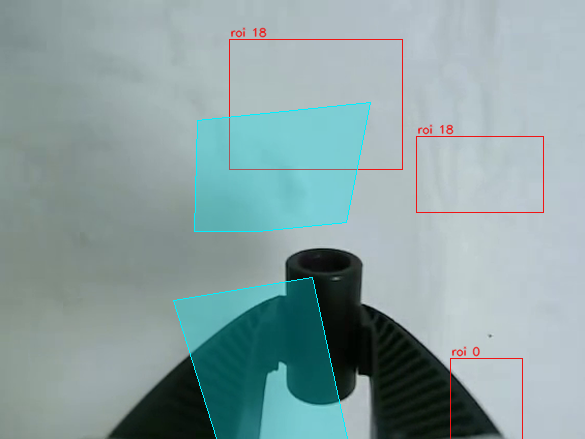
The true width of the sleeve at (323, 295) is 0.020 m.
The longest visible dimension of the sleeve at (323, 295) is 0.042 m.
